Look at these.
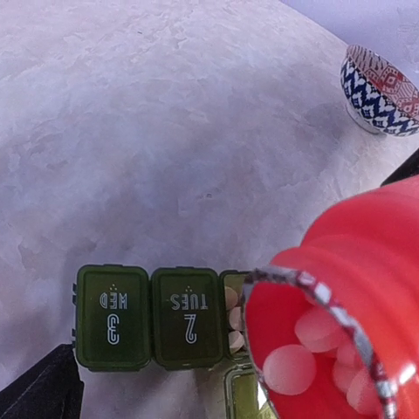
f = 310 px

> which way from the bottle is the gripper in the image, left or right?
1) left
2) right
1
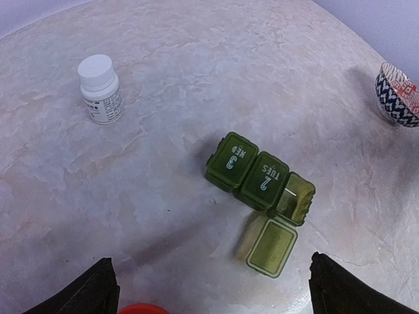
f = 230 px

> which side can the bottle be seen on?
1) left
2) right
1
